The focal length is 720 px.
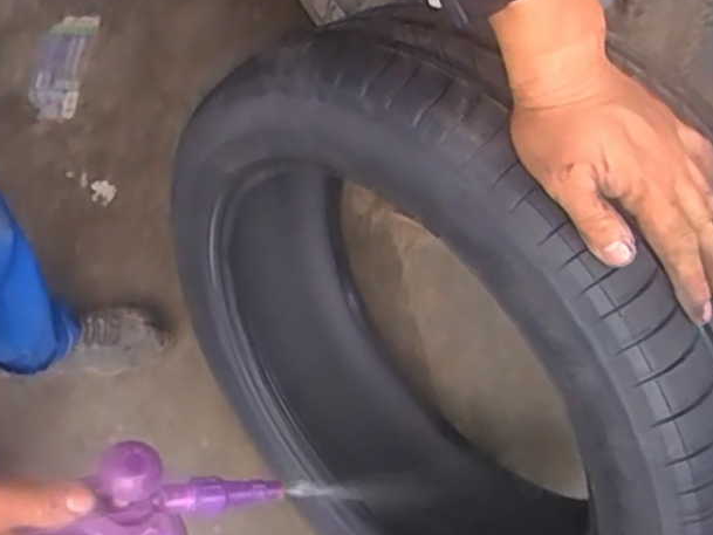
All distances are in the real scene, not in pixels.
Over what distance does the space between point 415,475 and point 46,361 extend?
0.522m

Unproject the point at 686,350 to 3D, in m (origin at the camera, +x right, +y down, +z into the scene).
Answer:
(0.192, 0.050, 0.442)

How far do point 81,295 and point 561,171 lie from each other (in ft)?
3.011

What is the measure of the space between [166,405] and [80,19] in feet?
2.885

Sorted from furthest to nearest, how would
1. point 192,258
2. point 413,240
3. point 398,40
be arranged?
point 413,240 > point 192,258 > point 398,40

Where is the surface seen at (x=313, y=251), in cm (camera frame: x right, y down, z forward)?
(-6.2, -2.1, 100.8)

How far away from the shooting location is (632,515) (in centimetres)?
47.7

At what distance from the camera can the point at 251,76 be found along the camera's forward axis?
1.941ft

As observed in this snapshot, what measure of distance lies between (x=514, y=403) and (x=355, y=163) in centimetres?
65.3

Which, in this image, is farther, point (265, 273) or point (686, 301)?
point (265, 273)

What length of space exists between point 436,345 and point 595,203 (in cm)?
73.2

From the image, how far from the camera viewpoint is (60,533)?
1.273 feet

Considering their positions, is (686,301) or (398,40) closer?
(686,301)

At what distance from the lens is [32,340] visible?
35.02 inches

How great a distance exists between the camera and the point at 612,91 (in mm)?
442

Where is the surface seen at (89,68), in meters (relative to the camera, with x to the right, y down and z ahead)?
(-0.520, -0.385, 1.392)

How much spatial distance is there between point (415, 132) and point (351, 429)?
55.7cm

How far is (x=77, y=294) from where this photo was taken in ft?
3.745

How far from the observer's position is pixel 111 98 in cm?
133.6

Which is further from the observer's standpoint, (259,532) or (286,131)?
(259,532)

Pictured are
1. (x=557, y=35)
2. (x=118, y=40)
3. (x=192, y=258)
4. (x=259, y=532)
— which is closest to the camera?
(x=557, y=35)

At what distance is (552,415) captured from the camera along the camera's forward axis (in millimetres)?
1053

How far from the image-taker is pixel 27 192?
1231 mm
